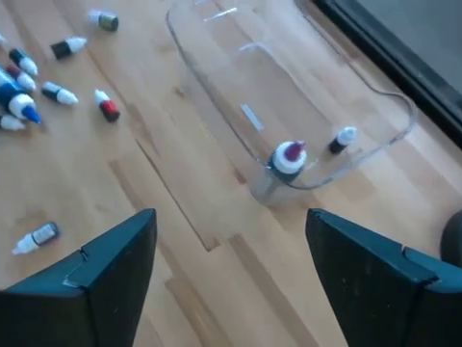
Q: If the small dark-capped bottle at <343, 140> were pushed directly away from the centre of the photo, which way would it move in the image, right or left?
A. right
B. left
A: A
Q: To slide the small dark-capped bottle at <343, 140> toward the centre of the photo, which side of it should I push, left or right?
A. right
B. left
A: A
